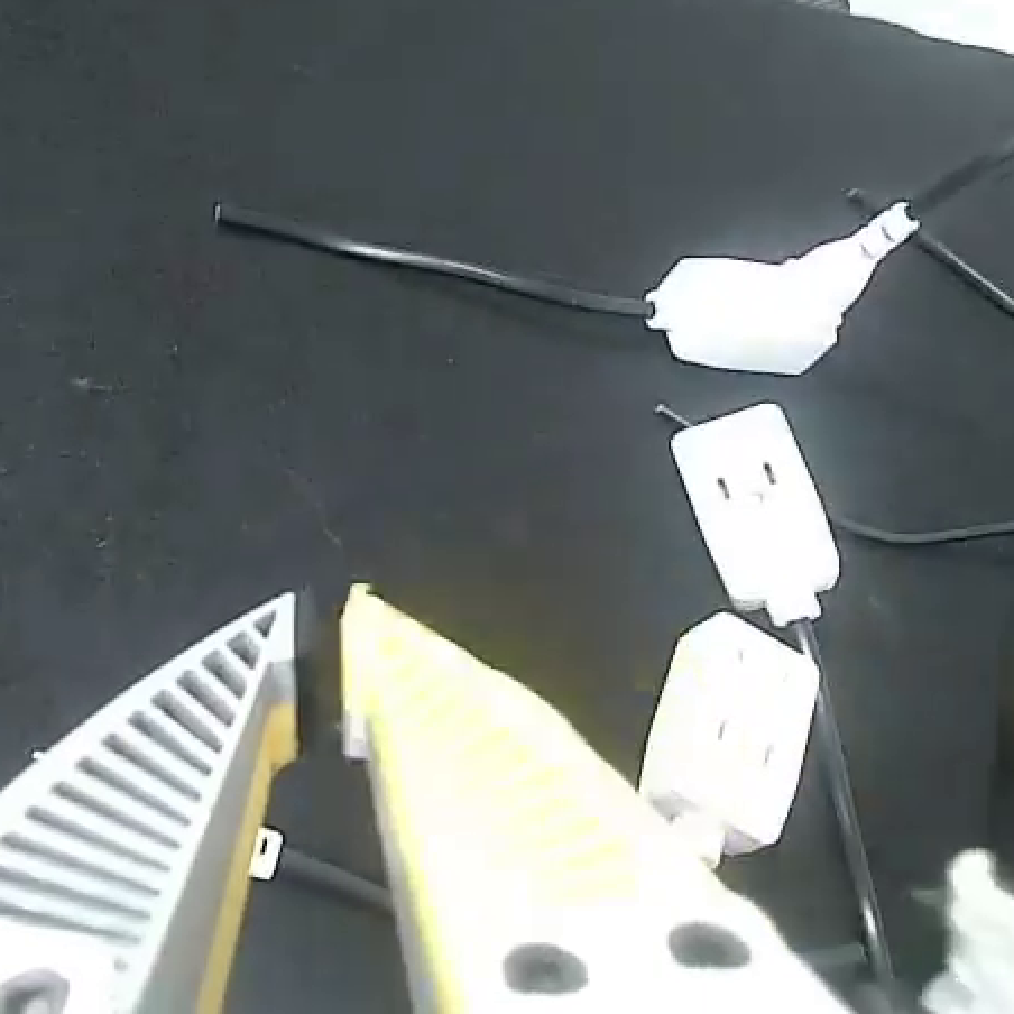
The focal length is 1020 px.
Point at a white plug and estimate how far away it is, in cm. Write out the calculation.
Position in the image: (745, 474)
Opposite edges: (725, 419), (799, 621)
Size in pixels = sqrt((799 - 725)^2 + (621 - 419)^2) = 215 px
Real size: about 5.5 cm
Distance from the camera = focal length * real size / size in pixels = 1020 * 5.5 / 215 = 26.1 cm
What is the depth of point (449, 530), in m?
0.262
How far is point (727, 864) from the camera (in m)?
0.236
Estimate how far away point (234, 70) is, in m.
0.326
